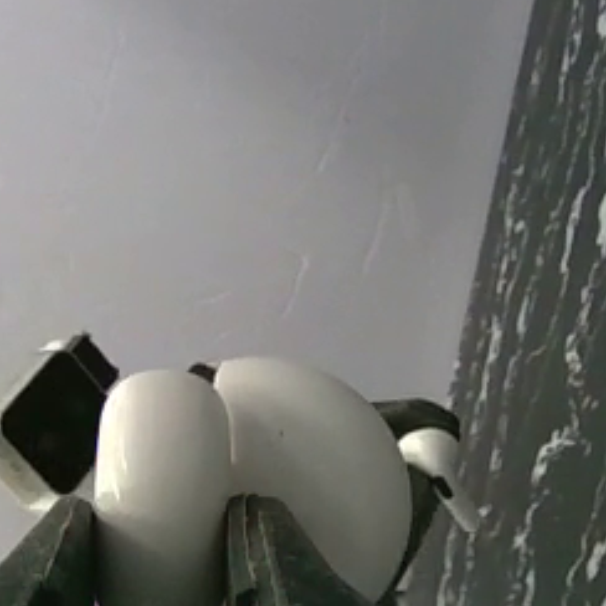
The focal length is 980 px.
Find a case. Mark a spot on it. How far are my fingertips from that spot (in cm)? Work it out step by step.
Where the fingertips would meet: pixel (166, 512), depth ~ 14.9 cm
Case: pixel (170, 505), depth ~ 13.4 cm
Forward = object depth - fingertip depth = 13.4 - 14.9 = -1.5 cm
Right of the fingertips ~ 0.1 cm
Down from the fingertips ~ -0.3 cm
Distance = sqrt(forward**2 + right**2 + down**2) = sqrt((-1.5)**2 + 0.1**2 + (-0.3)**2) = 1.5 cm
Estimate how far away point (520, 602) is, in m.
0.581
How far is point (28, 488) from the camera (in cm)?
35.2
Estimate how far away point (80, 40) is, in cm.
79.5
